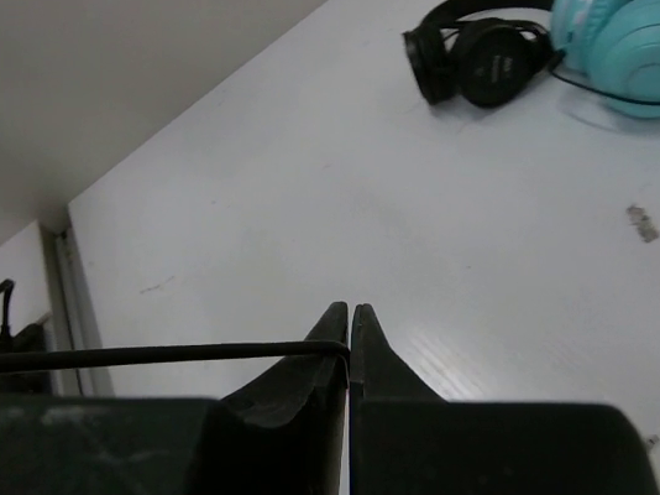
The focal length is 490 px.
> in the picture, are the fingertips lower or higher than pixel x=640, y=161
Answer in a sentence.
In the picture, the fingertips appear lower than pixel x=640, y=161.
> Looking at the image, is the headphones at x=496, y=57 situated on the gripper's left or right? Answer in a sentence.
To reach the headphones at x=496, y=57, the hand has to go right.
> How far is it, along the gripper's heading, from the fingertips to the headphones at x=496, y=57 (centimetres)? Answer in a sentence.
Ignoring sideways offset, the headphones at x=496, y=57 are ahead of the fingertips along the tool axis by 29.4 cm.
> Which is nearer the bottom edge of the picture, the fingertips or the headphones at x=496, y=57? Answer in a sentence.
The fingertips are nearer the bottom of the picture than the headphones at x=496, y=57.
